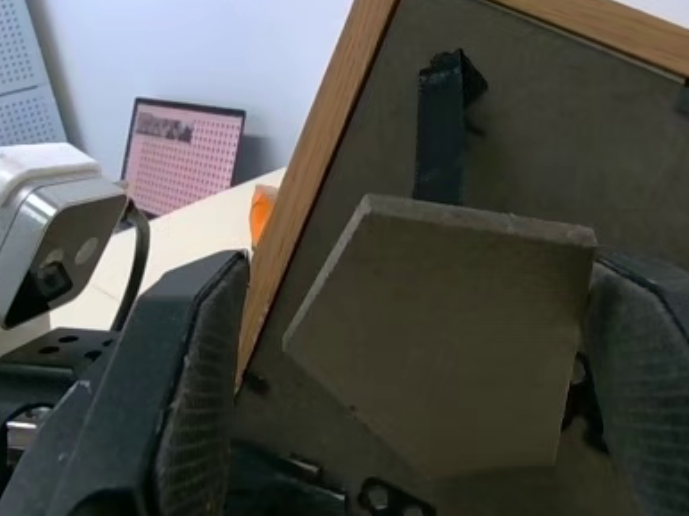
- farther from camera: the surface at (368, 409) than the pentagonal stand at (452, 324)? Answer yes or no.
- yes
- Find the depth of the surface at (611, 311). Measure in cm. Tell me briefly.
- The surface at (611, 311) lies at roughly 9.0 centimetres from the camera.
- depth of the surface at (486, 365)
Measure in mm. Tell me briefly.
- The surface at (486, 365) appears at a camera distance of 118 millimetres.
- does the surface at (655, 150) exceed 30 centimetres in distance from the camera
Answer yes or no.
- no
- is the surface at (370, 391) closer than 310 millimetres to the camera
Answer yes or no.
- yes
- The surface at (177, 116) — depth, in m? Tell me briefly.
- Seen from the camera, the surface at (177, 116) lies at a depth of 0.910 metres.
